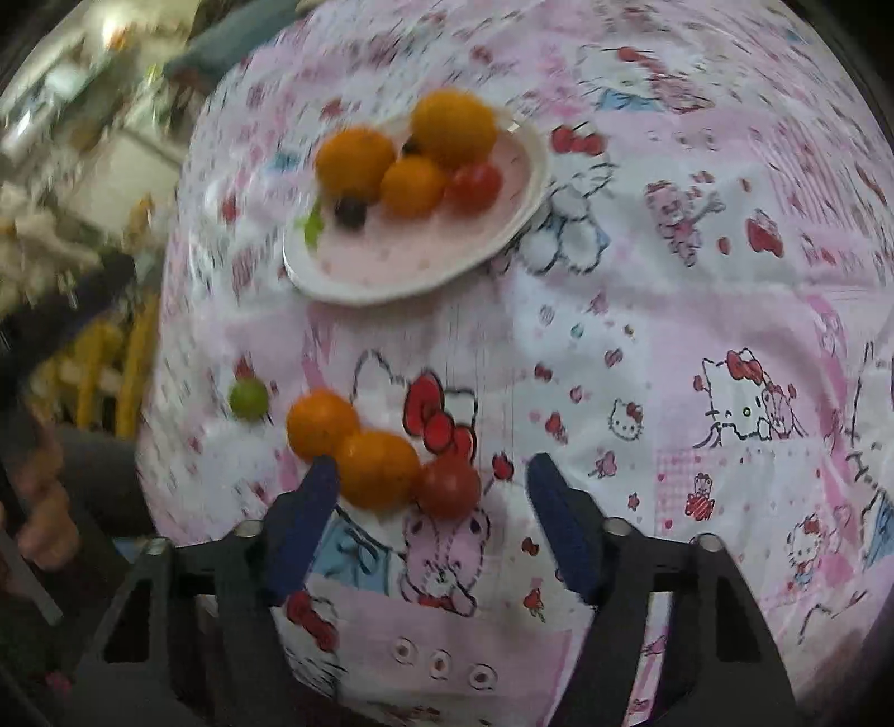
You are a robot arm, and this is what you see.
Q1. What's the actual width across the red tomato (millimetres)? Digits only.
A1. 29

Q2. What's the z-distance of the red tomato from the camera (millimetres)? Digits only.
A2. 149

Q3. Report the depth value at the green grape. (in millimetres) Digits only.
A3. 209

